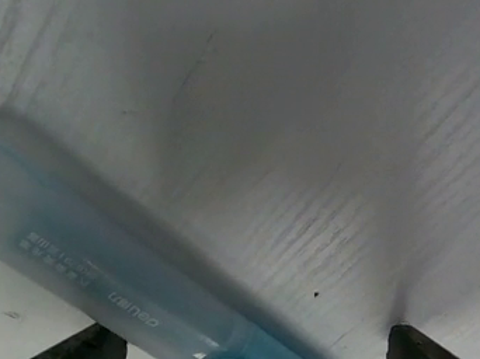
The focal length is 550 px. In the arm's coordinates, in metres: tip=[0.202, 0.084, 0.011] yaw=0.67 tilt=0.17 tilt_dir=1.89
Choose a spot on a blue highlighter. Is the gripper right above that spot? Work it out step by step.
Blue highlighter: pixel (13, 194)
Spot straight below the gripper: (243, 300)
Offset right in the image ≈ -0.046 m
Offset up in the image ≈ 0.043 m
Image right, in the arm's axes = (cos(yaw), sin(yaw)) = (cos(0.67), sin(0.67)) = (0.784, 0.621)
Image up, in the arm's axes = (-sin(yaw), cos(yaw)) = (-0.621, 0.784)
Move = offset right × image right + offset up × image up = -0.046 × (0.784, 0.621) + 0.043 × (-0.621, 0.784) = (-0.063, 0.005) m
Target = tip + move = (0.202, 0.084) + (-0.063, 0.005) = (0.139, 0.089) m
Distance to move = √((-0.063)² + 0.005²) = 0.063 m
Lined up (within 0.02 m)? 0.063 ≥ 0.02, so no
